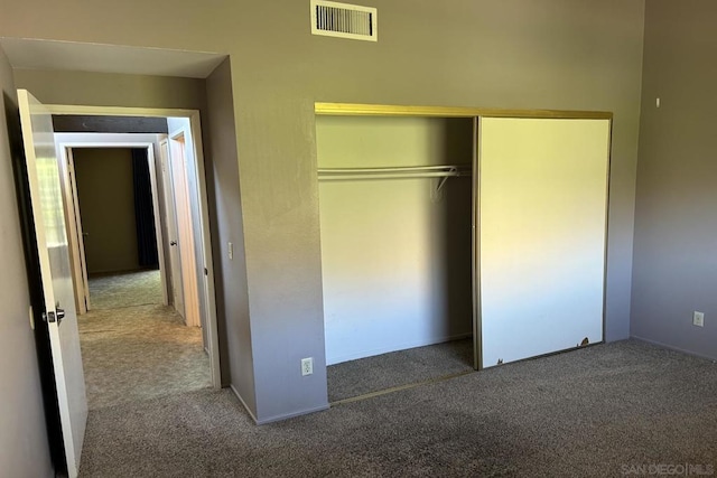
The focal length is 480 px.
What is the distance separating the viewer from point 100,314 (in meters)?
5.82

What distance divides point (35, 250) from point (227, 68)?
1478mm

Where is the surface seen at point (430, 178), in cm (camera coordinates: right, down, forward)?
(62, -52, 410)

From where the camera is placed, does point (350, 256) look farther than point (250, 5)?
Yes

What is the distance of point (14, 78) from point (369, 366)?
3039mm

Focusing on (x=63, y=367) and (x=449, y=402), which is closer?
(x=63, y=367)

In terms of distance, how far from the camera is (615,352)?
396 cm

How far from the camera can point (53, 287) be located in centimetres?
231

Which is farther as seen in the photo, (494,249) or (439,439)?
(494,249)

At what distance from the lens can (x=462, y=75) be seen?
3.27 m

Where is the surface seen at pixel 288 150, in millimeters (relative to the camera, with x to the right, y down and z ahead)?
(-415, -525, 2820)

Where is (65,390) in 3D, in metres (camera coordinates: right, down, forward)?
(-1.45, 0.75, 2.35)

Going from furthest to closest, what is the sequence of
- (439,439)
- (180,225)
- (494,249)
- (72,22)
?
(180,225)
(494,249)
(439,439)
(72,22)

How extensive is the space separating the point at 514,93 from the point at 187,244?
11.3 feet

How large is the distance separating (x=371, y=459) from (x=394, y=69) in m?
2.34

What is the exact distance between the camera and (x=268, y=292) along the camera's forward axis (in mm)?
2879

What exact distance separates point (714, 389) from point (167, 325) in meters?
4.94

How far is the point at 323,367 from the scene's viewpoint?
3.11m

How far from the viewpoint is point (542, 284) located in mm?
3848

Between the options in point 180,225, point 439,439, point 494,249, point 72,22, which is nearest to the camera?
point 72,22

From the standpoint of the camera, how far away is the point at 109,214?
8562 millimetres

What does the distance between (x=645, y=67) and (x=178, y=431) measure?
4.44m

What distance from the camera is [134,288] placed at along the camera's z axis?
7.22 m
